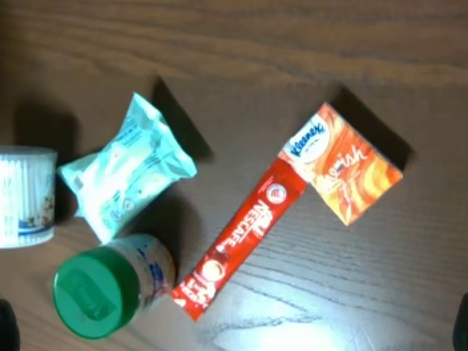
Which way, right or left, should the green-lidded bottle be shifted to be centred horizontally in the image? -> right
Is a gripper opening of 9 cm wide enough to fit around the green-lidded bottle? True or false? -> true
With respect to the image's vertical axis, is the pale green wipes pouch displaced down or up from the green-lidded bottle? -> up
